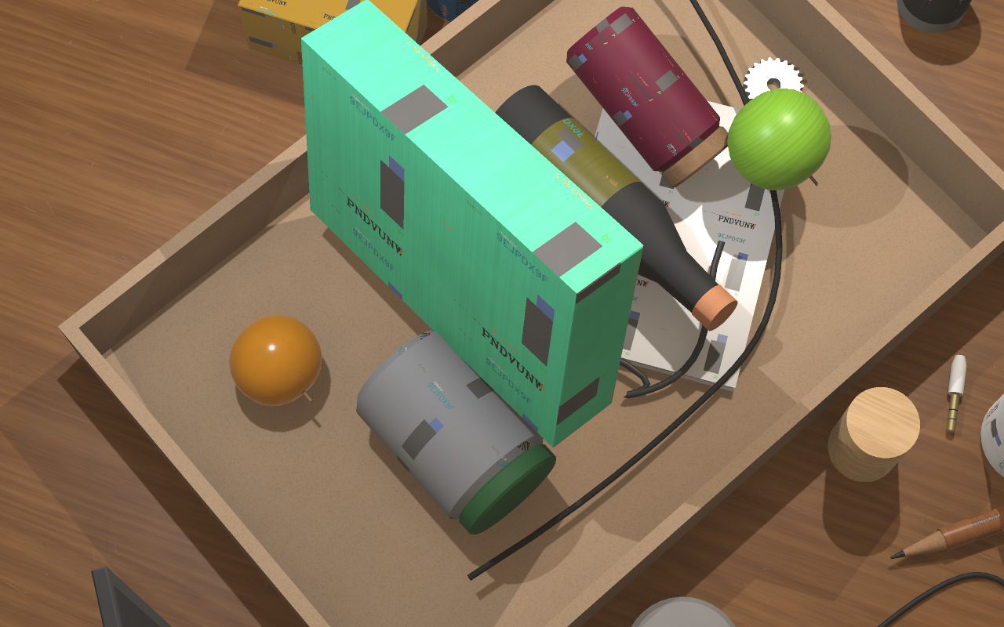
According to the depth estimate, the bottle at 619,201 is 133 cm from the camera.
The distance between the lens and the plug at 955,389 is 136 cm.
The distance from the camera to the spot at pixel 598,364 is 120 cm.
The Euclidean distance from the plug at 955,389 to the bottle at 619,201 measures 29 cm.
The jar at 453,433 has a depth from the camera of 126 cm.
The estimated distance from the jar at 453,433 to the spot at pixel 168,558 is 24 cm.
